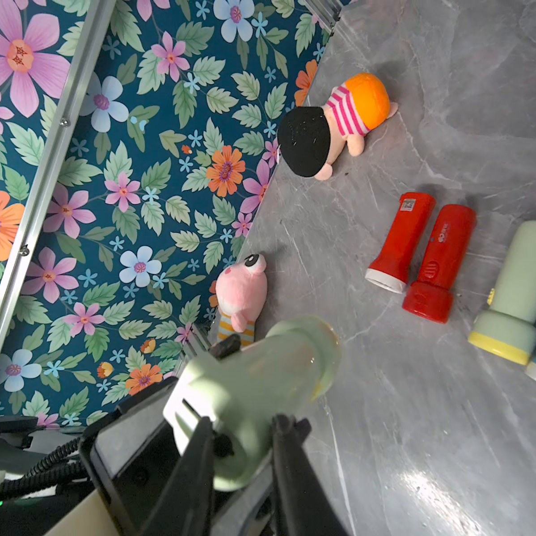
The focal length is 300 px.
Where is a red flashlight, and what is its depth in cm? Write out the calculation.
Position in the image: (429, 298)
Edges: (423, 317), (460, 205)
Span in the image = sqrt((460 - 423)**2 + (317 - 205)**2) = 118 px
True span ~ 11.7 cm
Depth = focal length * true span / span in the image = 300 * 11.7 / 118 = 29.7 cm
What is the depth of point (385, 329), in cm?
38.2
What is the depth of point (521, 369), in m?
0.279
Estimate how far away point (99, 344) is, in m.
0.641
